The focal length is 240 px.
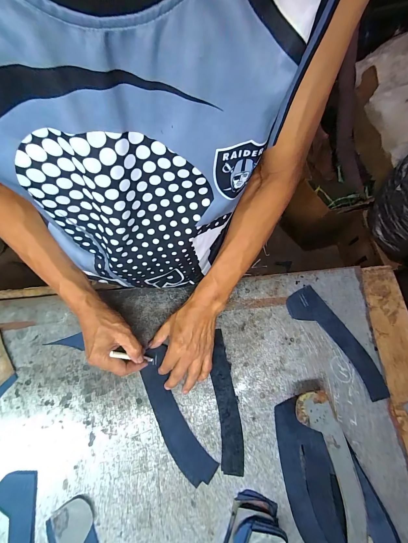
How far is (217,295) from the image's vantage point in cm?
37.2

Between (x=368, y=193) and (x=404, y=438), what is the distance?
4.369ft

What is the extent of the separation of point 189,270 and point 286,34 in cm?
28.0

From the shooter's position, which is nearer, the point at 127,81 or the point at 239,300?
the point at 127,81

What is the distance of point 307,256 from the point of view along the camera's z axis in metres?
1.399

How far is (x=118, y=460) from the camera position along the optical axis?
38.4 centimetres

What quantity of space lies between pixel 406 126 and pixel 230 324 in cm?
145.1

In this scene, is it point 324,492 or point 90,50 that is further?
point 324,492

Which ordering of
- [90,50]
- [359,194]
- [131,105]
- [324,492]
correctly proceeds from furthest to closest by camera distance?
[359,194] > [324,492] > [131,105] > [90,50]

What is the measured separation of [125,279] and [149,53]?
0.269 meters

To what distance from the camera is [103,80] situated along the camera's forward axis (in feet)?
0.490

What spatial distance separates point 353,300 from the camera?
17.92 inches

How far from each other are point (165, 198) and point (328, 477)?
18.46 inches

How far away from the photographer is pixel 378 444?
395mm

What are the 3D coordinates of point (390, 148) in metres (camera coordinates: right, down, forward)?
(0.960, -0.635, 1.220)

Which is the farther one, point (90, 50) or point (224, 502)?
point (224, 502)

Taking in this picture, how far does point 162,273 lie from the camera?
0.357m

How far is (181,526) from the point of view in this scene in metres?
0.362

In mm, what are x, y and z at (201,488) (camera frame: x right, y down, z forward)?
(-4, 344, 375)

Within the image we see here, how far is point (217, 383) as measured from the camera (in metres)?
0.415

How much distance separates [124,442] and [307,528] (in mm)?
312

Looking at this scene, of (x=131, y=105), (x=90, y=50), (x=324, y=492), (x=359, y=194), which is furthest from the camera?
(x=359, y=194)

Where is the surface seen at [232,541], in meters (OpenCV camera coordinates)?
(0.041, 0.395, 0.345)
